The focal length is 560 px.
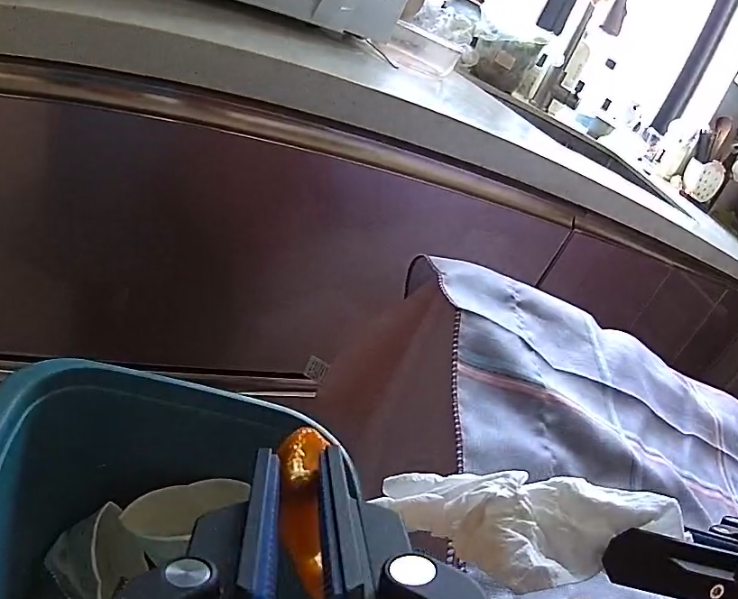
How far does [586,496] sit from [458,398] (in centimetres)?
14.1

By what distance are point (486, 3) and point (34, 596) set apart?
4.059 ft

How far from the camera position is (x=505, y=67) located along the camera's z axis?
3.508ft

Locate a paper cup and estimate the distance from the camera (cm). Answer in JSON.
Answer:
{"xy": [181, 507], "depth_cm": 30.9}

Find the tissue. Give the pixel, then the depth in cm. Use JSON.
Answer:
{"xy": [514, 515], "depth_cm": 16.0}

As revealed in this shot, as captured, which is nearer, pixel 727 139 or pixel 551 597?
pixel 551 597

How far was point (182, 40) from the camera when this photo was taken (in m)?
0.380

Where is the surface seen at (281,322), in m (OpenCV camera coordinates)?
(-0.098, 0.026, 0.621)

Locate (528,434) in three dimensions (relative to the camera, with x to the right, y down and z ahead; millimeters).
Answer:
(91, 75, 299)

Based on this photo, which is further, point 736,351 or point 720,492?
point 736,351

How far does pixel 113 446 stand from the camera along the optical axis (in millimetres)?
290

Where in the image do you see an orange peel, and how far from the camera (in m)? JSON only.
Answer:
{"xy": [304, 515], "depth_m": 0.114}

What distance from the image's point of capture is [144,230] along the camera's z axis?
0.477 metres

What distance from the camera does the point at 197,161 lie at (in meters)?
0.455

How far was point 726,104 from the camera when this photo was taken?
5.080 ft

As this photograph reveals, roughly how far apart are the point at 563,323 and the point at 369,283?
26.5cm

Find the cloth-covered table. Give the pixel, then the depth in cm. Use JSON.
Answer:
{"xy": [604, 390], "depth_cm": 37.4}

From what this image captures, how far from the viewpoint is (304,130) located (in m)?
0.480

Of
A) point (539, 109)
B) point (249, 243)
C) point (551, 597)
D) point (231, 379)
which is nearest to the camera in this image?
point (551, 597)

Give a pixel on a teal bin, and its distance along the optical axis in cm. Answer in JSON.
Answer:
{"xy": [18, 460], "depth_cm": 23.3}

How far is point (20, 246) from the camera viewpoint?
0.432m

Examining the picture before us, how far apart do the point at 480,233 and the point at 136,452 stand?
475 mm
